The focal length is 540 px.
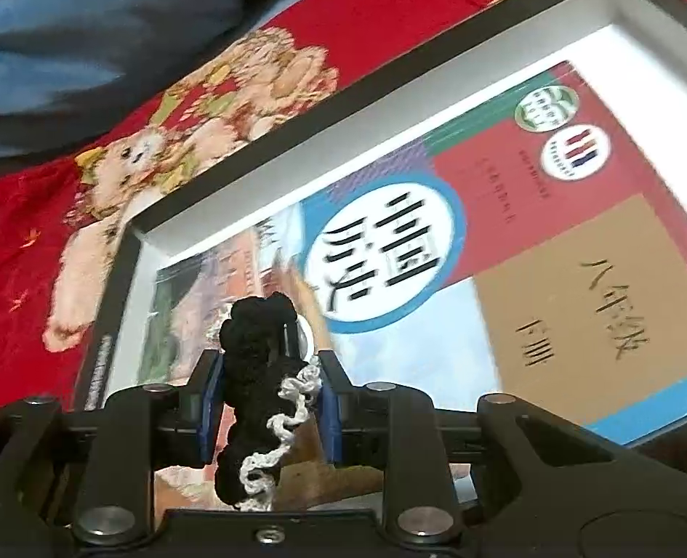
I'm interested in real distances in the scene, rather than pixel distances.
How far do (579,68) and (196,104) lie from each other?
37.8cm

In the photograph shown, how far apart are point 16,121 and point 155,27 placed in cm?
20.5

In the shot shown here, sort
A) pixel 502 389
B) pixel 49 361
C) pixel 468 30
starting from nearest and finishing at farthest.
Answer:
pixel 502 389 → pixel 468 30 → pixel 49 361

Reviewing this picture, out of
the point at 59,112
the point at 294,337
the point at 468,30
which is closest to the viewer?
the point at 294,337

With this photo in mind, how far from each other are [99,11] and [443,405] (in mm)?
561

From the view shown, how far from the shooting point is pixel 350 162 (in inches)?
11.19

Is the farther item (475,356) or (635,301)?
(475,356)

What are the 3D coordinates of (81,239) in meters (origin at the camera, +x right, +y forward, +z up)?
(-0.229, 0.437, 0.032)

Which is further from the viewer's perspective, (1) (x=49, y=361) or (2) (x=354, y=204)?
(1) (x=49, y=361)

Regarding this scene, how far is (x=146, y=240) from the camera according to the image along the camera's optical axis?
327 mm

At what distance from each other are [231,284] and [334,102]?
110 mm

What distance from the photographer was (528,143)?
222 millimetres

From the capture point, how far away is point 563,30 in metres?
0.239

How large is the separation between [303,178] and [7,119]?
463 millimetres

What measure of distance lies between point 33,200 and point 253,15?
361 mm

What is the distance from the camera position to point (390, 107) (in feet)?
0.888

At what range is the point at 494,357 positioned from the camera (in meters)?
0.176

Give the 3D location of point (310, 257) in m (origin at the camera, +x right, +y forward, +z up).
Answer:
(-0.016, 0.259, 0.010)

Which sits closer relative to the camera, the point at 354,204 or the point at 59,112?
the point at 354,204

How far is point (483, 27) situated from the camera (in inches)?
9.68

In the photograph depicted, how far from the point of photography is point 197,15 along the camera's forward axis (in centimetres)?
56.7

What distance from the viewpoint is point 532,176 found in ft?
0.693

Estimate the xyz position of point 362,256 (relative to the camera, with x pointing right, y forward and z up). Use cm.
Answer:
(0.8, 24.1, 1.0)
